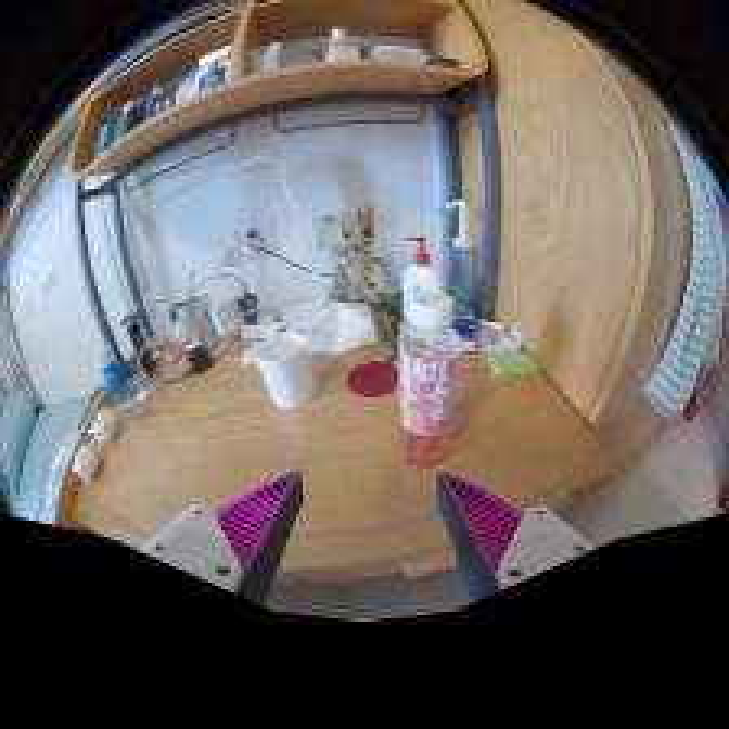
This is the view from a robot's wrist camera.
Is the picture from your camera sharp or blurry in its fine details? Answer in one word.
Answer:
Blurry
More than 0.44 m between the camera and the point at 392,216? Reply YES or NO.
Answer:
YES
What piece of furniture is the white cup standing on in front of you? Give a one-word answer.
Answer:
Desk
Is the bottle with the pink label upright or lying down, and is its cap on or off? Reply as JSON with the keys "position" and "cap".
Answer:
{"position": "upright", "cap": "on"}
